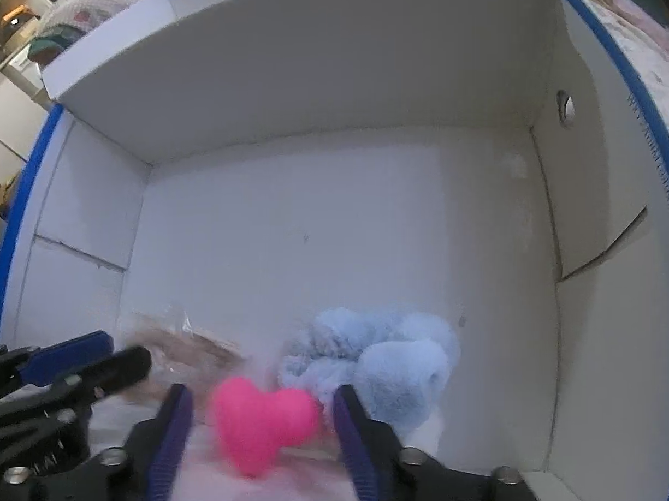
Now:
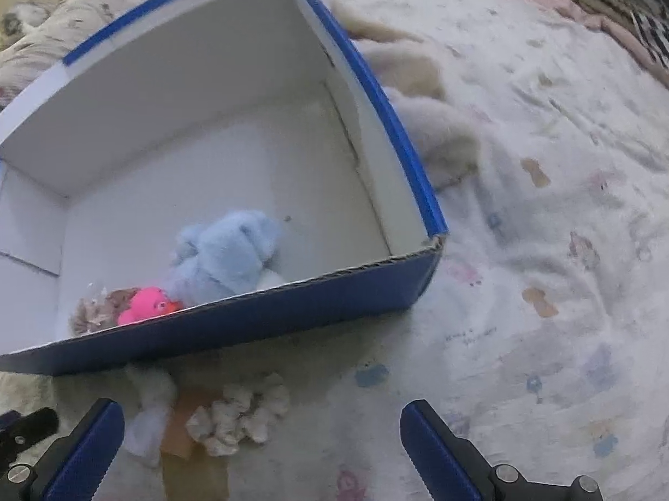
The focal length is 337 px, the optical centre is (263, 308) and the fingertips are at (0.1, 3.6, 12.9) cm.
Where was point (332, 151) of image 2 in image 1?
[532, 243]
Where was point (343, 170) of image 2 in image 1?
[542, 278]
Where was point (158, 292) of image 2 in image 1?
[275, 406]
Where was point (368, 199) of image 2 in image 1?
[558, 333]
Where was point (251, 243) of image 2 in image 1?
[433, 391]
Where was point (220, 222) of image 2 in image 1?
[398, 347]
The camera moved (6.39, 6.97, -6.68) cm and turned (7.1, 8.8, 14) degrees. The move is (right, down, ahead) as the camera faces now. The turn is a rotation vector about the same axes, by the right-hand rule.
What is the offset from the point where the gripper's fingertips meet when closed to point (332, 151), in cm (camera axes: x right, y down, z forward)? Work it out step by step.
Same point in image 1: (532, 243)
Lens distortion: too large to triangulate
Depth ≈ 23.7 cm
Right of the camera ≈ 5.4 cm
Down from the camera ≈ -12.1 cm
Offset = (right, down, depth) − fingertips = (5.4, -12.1, 23.7) − (0.1, 3.6, 12.9) = (5.3, -15.7, 10.8) cm
If I closed now, would that point be between the fingertips? no
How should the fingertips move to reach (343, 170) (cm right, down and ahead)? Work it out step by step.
Same point in image 1: (542, 278)
Lens distortion: too large to triangulate
Depth ≈ 23.2 cm
Right of the camera ≈ 6.0 cm
Down from the camera ≈ -10.4 cm
Offset = (right, down, depth) − fingertips = (6.0, -10.4, 23.2) − (0.1, 3.6, 12.9) = (5.9, -14.0, 10.3) cm
If I closed now, would that point be between the fingertips? no
